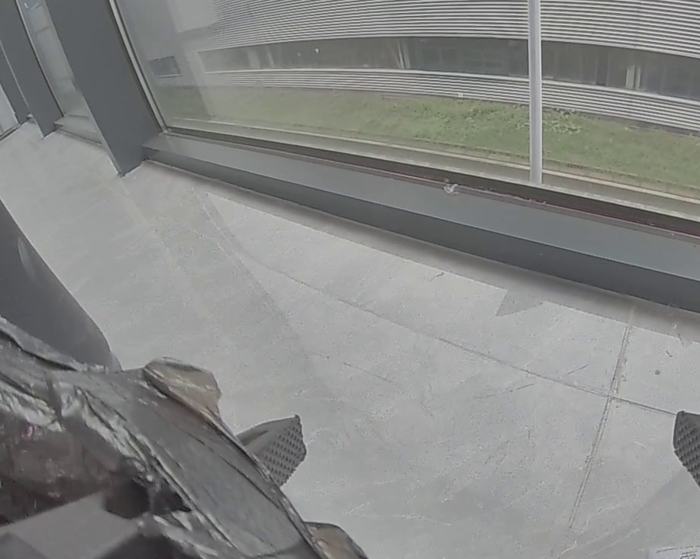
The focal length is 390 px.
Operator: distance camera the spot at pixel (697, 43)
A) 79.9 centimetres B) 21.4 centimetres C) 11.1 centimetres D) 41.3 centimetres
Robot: B
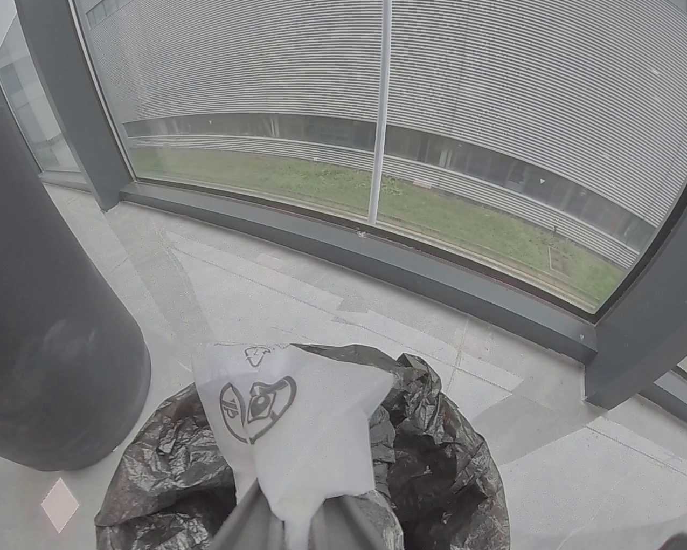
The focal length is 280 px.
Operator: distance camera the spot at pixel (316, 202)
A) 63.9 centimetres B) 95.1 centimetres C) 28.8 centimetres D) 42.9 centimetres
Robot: A
